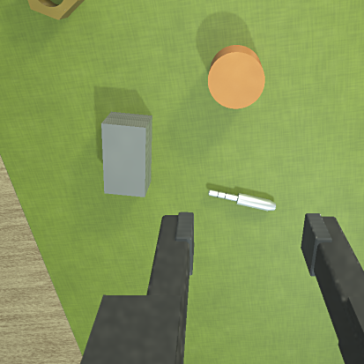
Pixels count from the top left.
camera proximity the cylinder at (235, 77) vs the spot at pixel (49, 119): cylinder at (235, 77)
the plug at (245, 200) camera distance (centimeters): 39
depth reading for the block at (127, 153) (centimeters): 36
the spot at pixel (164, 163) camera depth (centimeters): 39
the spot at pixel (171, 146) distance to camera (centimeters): 38
